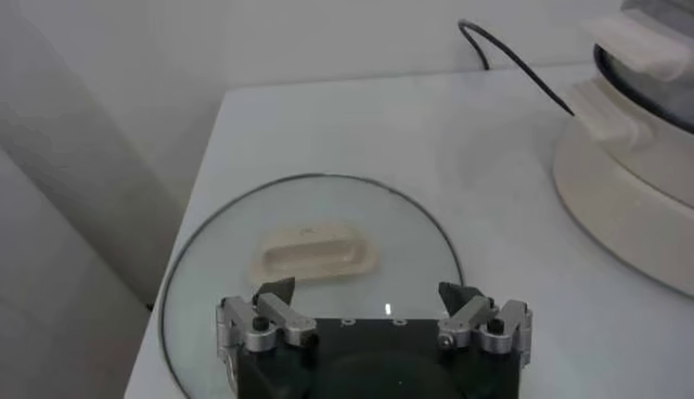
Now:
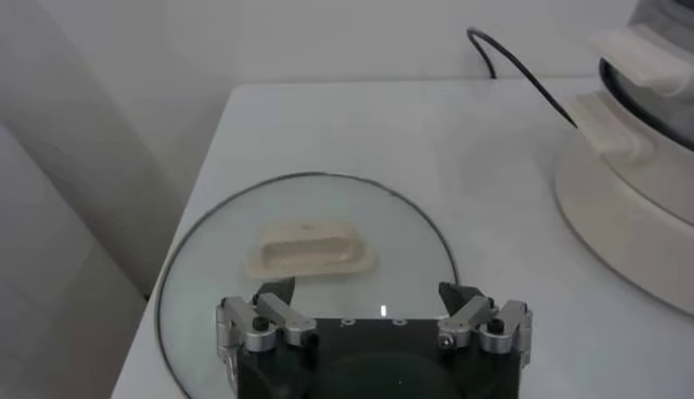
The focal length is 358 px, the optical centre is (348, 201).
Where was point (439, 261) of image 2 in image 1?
[443, 259]
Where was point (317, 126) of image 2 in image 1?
[312, 127]
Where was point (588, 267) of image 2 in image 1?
[591, 255]
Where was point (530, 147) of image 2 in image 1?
[527, 138]
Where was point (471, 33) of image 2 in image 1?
[462, 25]
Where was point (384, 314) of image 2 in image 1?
[388, 314]
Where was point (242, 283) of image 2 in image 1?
[244, 288]
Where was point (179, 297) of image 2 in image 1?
[182, 307]
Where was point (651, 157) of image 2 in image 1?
[650, 143]
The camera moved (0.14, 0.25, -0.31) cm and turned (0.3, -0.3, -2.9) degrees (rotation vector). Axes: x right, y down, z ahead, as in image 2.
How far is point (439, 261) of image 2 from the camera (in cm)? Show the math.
Same point in image 1: (443, 259)
Lens distortion: small
Without the rotation = (443, 259) rotated by (-0.3, 0.3, 2.9) degrees = (442, 266)
Disparity in y = 266 - 261 = 5 px, too small to triangulate
Depth by eye ≈ 34.0 cm
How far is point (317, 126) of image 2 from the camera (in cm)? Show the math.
Same point in image 1: (312, 127)
Lens distortion: small
Without the rotation = (312, 127) rotated by (-0.3, 0.3, 2.9) degrees = (318, 127)
Disparity in x = 318 - 317 = 1 px, too small to triangulate
Depth by eye ≈ 50.8 cm
